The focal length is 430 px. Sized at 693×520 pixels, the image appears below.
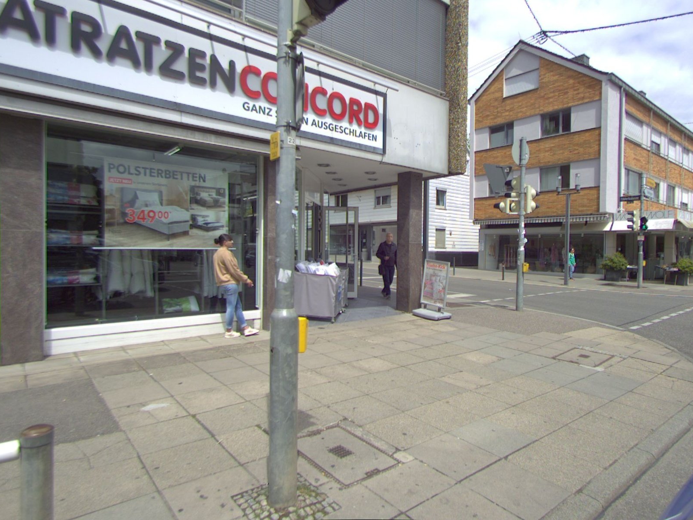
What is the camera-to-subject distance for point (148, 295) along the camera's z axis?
23.1 feet

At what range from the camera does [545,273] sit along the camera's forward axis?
23.6 m

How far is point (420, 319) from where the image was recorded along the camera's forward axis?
8.20 metres

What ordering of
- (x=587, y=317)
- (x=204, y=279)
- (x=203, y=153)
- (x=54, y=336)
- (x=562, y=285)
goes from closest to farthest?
(x=54, y=336), (x=204, y=279), (x=203, y=153), (x=587, y=317), (x=562, y=285)

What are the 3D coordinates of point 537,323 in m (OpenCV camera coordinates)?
(3.58, 1.15, 7.90)

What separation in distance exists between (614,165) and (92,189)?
873 inches

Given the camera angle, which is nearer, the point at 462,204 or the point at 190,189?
the point at 190,189

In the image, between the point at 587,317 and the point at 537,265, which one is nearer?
the point at 587,317

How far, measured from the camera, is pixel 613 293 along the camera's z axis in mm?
14318

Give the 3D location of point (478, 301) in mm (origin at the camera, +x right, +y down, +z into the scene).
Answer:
(3494, 1062, 11194)

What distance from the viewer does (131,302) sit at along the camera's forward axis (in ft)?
27.1

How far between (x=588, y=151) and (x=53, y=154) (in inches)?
870

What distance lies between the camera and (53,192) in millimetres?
6079

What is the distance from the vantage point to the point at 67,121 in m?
5.28

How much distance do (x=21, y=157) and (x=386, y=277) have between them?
797 centimetres

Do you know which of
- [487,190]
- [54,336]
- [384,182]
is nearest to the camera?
[54,336]

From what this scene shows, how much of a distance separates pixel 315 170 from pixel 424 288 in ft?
11.1

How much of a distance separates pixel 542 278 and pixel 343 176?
14.3 m

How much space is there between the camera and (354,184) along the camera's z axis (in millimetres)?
11265

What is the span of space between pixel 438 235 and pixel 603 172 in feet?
41.5

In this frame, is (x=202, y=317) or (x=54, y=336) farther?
(x=202, y=317)

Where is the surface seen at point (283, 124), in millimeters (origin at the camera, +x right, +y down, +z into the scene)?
(-347, -725, 2394)

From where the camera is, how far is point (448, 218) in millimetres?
31908
